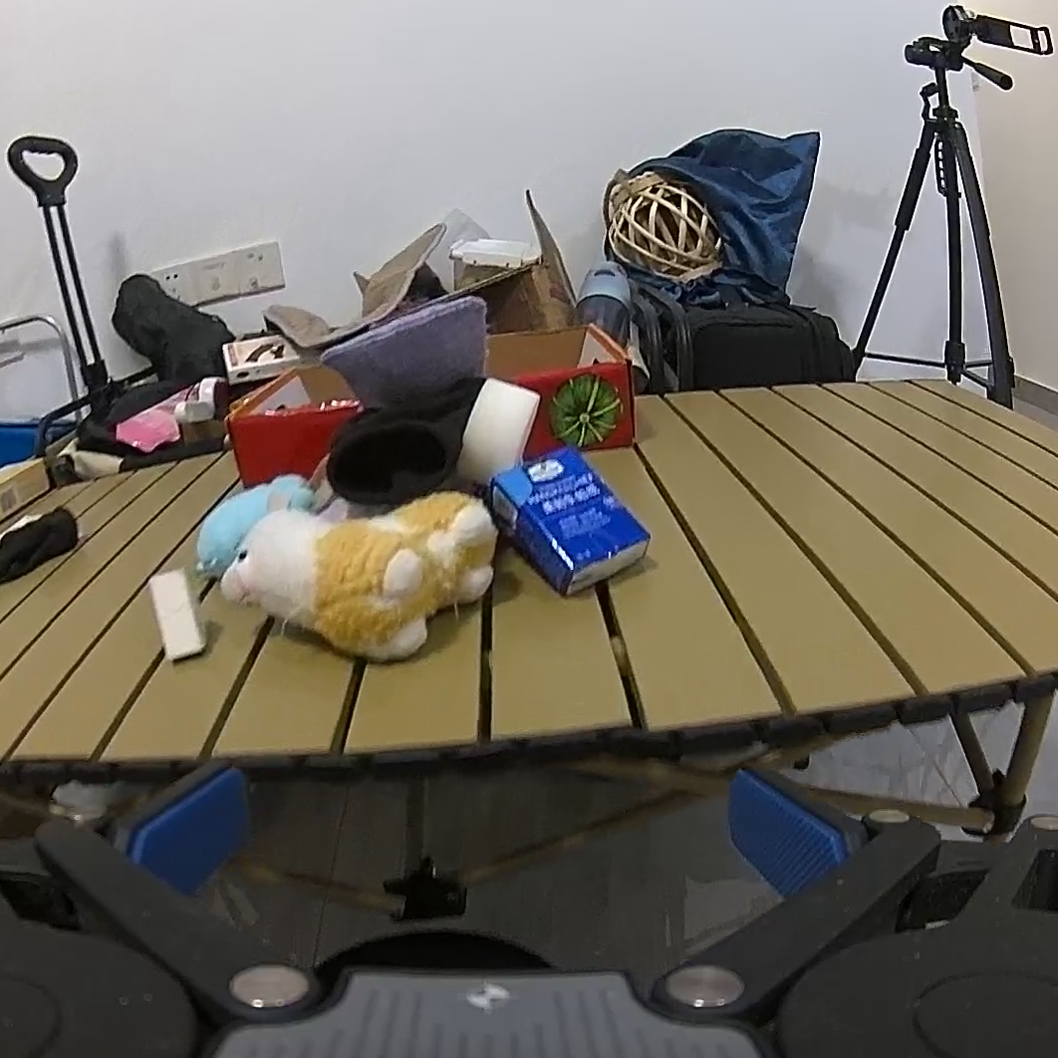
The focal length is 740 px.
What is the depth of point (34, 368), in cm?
125.1
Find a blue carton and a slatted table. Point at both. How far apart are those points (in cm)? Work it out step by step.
Blue carton: pixel (570, 519), depth ≈ 37.5 cm
Slatted table: pixel (839, 554), depth ≈ 37.6 cm
Offset across the image ≈ 15.2 cm
Depth offset = 37.6 - 37.5 = 0.1 cm
Straight-line distance = √(offset across the image² + depth offset²) = √(15.2² + 0.1²) = 15.2 cm
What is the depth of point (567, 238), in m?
1.189
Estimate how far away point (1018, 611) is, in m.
0.299
